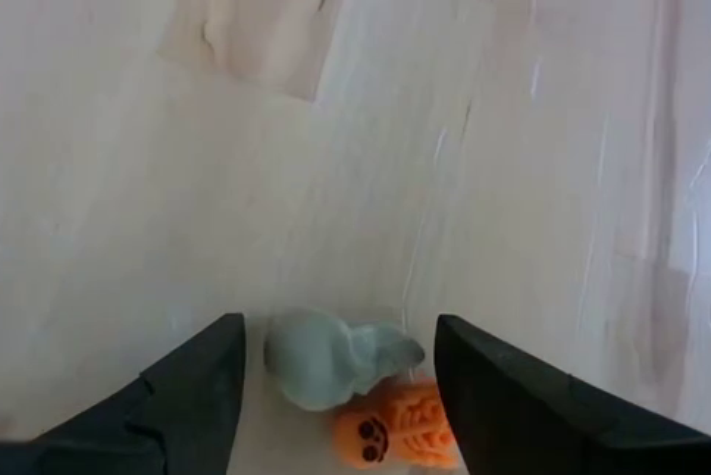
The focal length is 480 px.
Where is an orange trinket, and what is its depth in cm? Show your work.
Location: (404, 428)
Edge pixels: (385, 384), (396, 460)
Size in pixels = √((396 − 385)² + (460 − 384)²) = 77 px
Real size ≈ 1.6 cm
Depth = focal length × real size ÷ size in pixels = 480 × 1.6 ÷ 77 = 10.0 cm
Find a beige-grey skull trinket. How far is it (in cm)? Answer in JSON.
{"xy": [335, 361], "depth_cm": 9.7}
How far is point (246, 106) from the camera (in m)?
0.123
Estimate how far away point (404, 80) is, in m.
0.130
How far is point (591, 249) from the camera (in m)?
0.127
